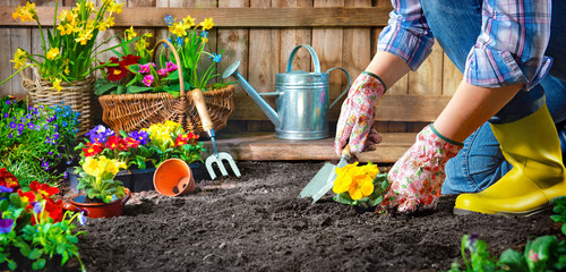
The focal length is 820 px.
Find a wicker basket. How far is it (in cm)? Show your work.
Position in the image: (165, 107)
Opposite edges: (102, 109), (233, 103)
Apparent span = √((233 - 102)² + (109 - 103)²) = 131 px
True span ≈ 39.2 cm
Depth = focal length · true span / apparent span = 820 · 39.2 / 131 = 245.4 cm
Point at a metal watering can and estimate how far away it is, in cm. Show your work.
Position in the image: (296, 99)
Opposite edges: (224, 70), (327, 112)
Apparent span = √((327 - 224)² + (112 - 70)²) = 111 px
True span ≈ 35.4 cm
Depth = focal length · true span / apparent span = 820 · 35.4 / 111 = 261.5 cm
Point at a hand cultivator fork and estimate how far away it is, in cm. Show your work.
Position in the image: (212, 136)
Opposite edges: (195, 90), (225, 175)
Apparent span = √((225 - 195)² + (175 - 90)²) = 90 px
True span ≈ 25.9 cm
Depth = focal length · true span / apparent span = 820 · 25.9 / 90 = 236.0 cm
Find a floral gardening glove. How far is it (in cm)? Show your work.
Position in the image: (419, 172)
Opposite edges: (391, 210), (443, 136)
Apparent span = √((443 - 391)² + (210 - 136)²) = 90 px
True span ≈ 19.5 cm
Depth = focal length · true span / apparent span = 820 · 19.5 / 90 = 177.7 cm
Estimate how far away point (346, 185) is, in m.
1.837
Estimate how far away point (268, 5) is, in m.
2.749
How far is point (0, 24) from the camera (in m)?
2.688
